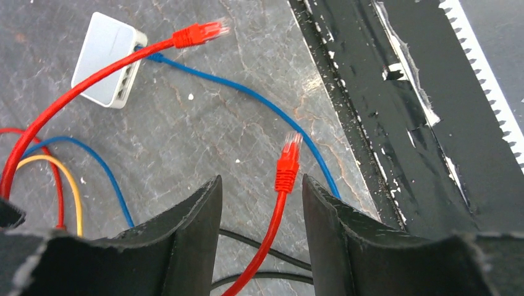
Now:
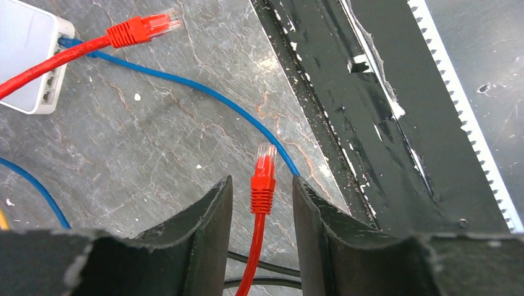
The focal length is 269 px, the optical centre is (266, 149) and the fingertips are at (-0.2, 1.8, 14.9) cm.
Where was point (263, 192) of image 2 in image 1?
[287, 173]
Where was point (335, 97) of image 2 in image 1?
[369, 103]
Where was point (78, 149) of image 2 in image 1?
[139, 139]
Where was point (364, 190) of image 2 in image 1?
[395, 196]
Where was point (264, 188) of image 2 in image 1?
[287, 169]
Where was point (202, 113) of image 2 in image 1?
[245, 113]
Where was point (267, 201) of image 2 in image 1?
[290, 181]
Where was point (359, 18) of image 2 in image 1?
[395, 29]
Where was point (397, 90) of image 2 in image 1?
[432, 97]
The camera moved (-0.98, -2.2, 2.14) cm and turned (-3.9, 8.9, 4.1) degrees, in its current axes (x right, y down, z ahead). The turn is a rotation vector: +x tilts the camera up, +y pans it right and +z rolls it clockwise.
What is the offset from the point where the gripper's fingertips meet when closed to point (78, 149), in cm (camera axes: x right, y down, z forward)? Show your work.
Same point in image 1: (139, 139)
Lens distortion: small
With the camera's turn undone = (139, 139) rotated by (3.9, -8.9, -4.1) degrees = (82, 130)
Disparity in y = 130 - 149 = -19 px
Pixels from centre = 130 - 149 = -19 px
Depth = (focal length × move down - pixels from centre × move ahead) / disparity = (269 × (-2.2) - (-19) × 2.14) / (-19) = (-591.8 - (-40.66)) / (-19) = -551.14 / (-19) = 29.0 cm
Right of the camera ≈ -20.6 cm
Down from the camera ≈ 0.0 cm
Offset = (right, down, depth) - fingertips = (-20.6, 0.0, 29.0) - (-0.2, 1.8, 14.9) = (-20.4, -1.8, 14.1) cm
Would closing now pinch that exact spot? no
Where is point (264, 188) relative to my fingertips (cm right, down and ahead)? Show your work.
Same point in image 1: (287, 169)
Lens distortion: small
With the camera's turn undone = (287, 169) rotated by (3.9, -8.9, -4.1) degrees = (246, 151)
Disparity in y = 151 - 188 = -37 px
Pixels from centre = 151 - 149 = 2 px
Depth = (focal length × move down - pixels from centre × move ahead) / disparity = (269 × (-2.2) - 2 × 2.14) / (-37) = (-591.8 - 4.28) / (-37) = -596.08 / (-37) = 16.1 cm
Right of the camera = (x - centre x) × depth / focal length = (264 - 266) × 16.1 / 269 = -0.1 cm
Down from the camera = (y - centre y) × depth / focal length = (188 - 149) × 16.1 / 269 = 2.3 cm
Offset = (right, down, depth) - fingertips = (-0.1, 2.3, 16.1) - (-0.2, 1.8, 14.9) = (0.1, 0.5, 1.2) cm
Would closing now pinch that exact spot? maybe
